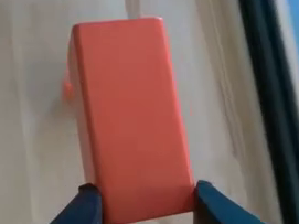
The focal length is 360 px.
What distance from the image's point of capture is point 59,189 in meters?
0.24

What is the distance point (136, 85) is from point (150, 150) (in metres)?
0.02

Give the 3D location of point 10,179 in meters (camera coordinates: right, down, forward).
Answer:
(-0.096, 0.046, 0.234)

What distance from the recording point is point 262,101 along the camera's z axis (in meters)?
0.30

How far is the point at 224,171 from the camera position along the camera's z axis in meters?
0.28

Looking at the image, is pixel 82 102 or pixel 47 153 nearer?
pixel 82 102

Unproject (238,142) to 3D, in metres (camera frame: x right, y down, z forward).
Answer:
(0.069, 0.025, 0.288)

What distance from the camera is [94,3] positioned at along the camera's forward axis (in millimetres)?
280

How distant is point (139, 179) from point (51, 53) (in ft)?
0.61

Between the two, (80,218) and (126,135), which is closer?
(80,218)

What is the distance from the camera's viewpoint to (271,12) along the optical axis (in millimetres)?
312

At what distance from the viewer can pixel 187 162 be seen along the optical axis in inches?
4.13

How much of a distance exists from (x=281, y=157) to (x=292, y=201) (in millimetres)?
34

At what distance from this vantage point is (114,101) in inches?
4.13

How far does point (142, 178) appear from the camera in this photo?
0.331 ft

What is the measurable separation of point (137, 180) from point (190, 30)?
0.22 metres

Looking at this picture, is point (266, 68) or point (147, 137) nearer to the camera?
point (147, 137)

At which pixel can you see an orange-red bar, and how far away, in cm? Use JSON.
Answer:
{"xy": [130, 121], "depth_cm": 10.4}
